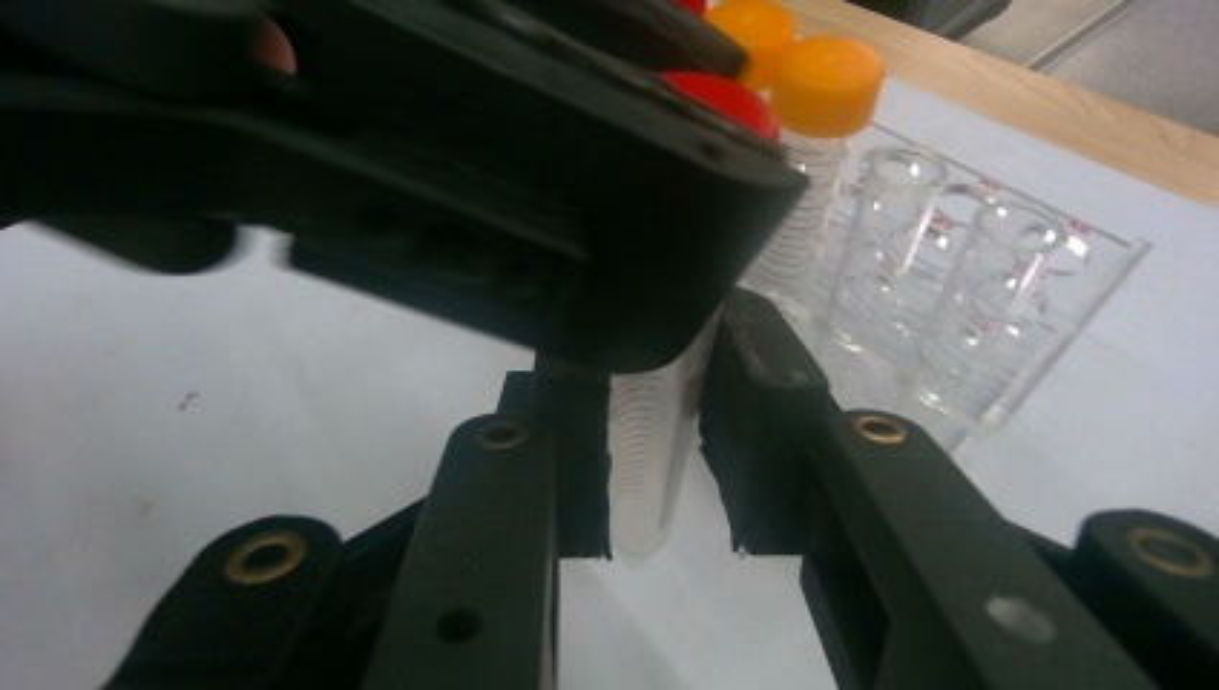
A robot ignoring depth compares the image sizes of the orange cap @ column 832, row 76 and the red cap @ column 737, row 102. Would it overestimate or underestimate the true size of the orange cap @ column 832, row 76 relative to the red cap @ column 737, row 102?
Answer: underestimate
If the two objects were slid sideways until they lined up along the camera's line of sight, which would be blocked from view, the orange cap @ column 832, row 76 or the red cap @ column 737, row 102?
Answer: the orange cap
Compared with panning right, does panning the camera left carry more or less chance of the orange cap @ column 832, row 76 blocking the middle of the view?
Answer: less
